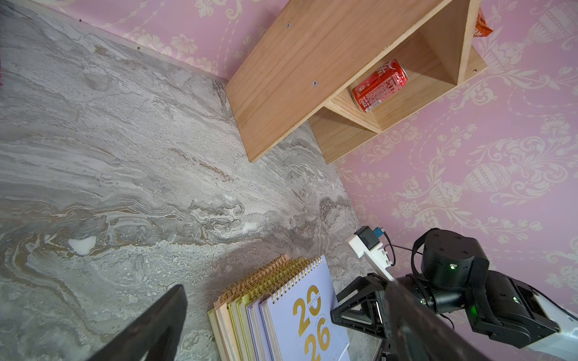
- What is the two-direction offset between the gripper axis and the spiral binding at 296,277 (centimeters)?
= right by 1.3 / down by 16.4
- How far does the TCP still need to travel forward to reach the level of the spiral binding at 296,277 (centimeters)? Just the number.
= 13.7
